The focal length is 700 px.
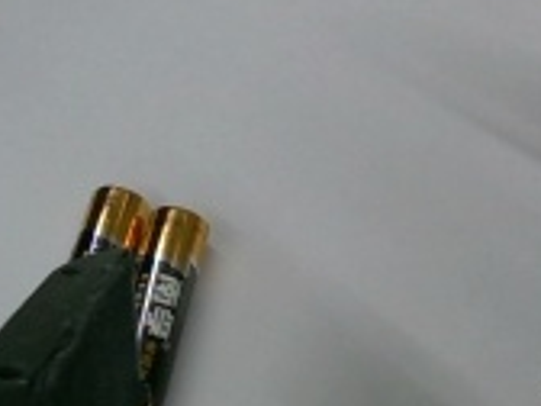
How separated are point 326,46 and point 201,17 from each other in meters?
0.04

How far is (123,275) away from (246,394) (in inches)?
2.60

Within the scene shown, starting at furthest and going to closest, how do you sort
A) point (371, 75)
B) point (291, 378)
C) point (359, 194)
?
point (371, 75) → point (359, 194) → point (291, 378)

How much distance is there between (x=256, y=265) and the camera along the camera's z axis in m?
0.17

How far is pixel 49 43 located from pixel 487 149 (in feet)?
0.42

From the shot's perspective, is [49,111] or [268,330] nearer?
[268,330]

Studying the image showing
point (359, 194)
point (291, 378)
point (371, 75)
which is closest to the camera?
point (291, 378)

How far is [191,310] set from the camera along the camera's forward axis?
16.0 centimetres

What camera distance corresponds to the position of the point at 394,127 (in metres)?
0.18

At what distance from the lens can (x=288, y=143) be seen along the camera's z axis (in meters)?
0.18

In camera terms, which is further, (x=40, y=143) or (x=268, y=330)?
(x=40, y=143)

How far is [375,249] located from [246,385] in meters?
0.04

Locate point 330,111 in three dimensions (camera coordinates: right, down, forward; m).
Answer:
(0.016, -0.024, 0.188)

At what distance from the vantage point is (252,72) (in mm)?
198

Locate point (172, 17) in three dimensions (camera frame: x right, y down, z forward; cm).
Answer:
(-2.9, -5.5, 21.3)

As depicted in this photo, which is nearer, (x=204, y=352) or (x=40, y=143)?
(x=204, y=352)

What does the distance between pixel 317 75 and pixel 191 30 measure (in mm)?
41

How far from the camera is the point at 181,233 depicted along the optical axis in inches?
6.31

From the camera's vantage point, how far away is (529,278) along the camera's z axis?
0.515 feet

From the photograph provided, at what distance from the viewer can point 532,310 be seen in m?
0.15

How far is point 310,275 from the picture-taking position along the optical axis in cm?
16.2

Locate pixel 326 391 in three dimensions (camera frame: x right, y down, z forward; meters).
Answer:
(0.012, 0.040, 0.147)
